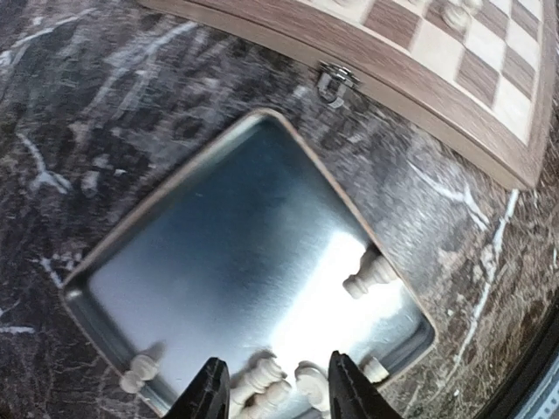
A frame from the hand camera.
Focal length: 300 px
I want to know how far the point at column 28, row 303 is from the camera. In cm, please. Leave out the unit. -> 16.0
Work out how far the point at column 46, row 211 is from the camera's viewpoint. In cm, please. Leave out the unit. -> 16.0
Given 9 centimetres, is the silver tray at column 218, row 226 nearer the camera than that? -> no
